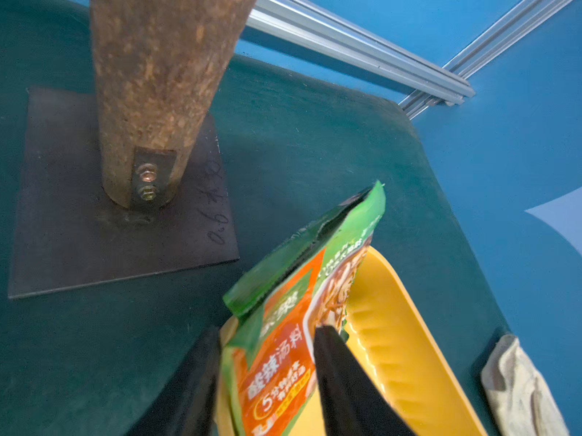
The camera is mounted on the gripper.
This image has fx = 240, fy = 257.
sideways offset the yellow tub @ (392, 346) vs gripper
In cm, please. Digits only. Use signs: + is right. +11.2
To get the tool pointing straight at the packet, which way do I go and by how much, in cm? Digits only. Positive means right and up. [+1.1, +0.3]
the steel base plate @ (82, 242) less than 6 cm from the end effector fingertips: nope
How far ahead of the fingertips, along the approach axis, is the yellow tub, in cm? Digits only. 7.9
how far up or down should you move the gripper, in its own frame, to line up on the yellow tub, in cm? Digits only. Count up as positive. -11.1
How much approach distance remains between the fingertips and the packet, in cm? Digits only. 2.0
